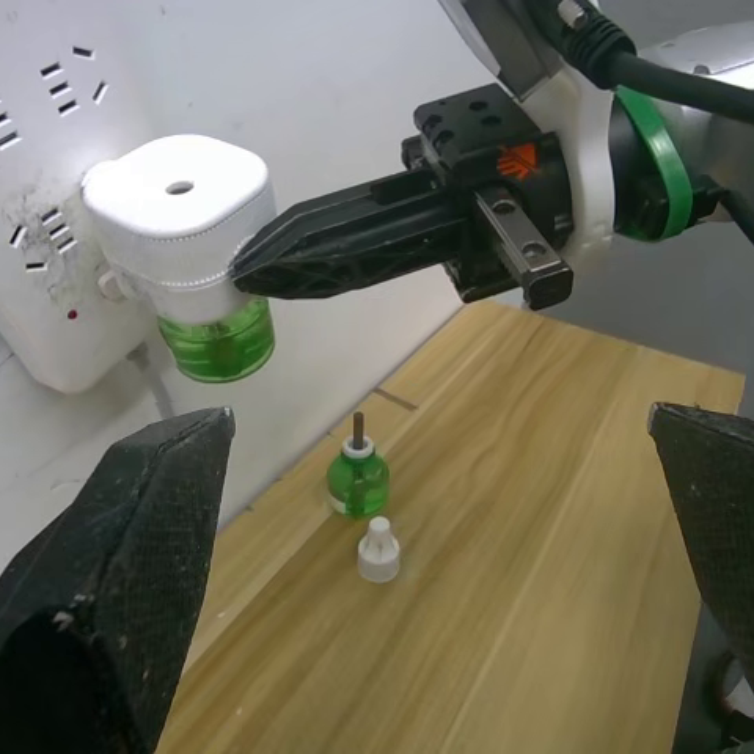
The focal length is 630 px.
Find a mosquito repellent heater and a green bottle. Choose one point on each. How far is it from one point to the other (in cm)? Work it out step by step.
Mosquito repellent heater: pixel (181, 212), depth: about 19.1 cm
Green bottle: pixel (215, 338), depth: about 22.1 cm
Difference in the image plane: about 3.7 cm
Depth difference = 22.1 - 19.1 = 3.0 cm
Total distance = sqrt(difference in the image plane^2 + depth difference^2) = sqrt(3.7^2 + 3.0^2) = 4.8 cm
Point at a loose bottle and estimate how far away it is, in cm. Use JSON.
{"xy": [354, 476], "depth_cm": 41.9}
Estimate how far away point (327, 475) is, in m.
0.434
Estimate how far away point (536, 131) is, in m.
0.191
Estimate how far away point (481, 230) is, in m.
0.197
